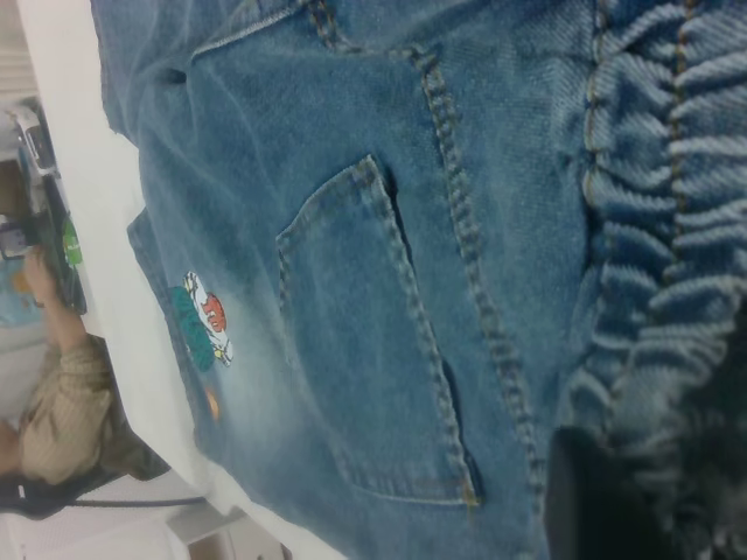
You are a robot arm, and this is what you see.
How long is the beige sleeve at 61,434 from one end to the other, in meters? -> 0.400 m
